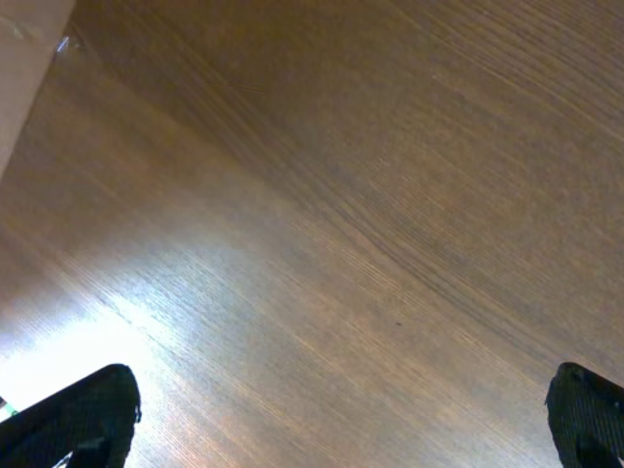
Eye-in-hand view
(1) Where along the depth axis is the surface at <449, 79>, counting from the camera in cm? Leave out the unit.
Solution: 31.9
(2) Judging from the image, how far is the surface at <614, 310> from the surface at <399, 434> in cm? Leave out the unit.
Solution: 20.2
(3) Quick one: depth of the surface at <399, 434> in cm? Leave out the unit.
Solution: 36.1
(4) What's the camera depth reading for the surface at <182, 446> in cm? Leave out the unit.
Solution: 44.0
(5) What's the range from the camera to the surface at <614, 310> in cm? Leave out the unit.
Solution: 29.5
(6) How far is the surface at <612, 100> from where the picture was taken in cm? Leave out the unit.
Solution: 28.3
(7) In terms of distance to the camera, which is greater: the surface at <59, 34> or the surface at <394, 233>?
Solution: surface at <59, 34>
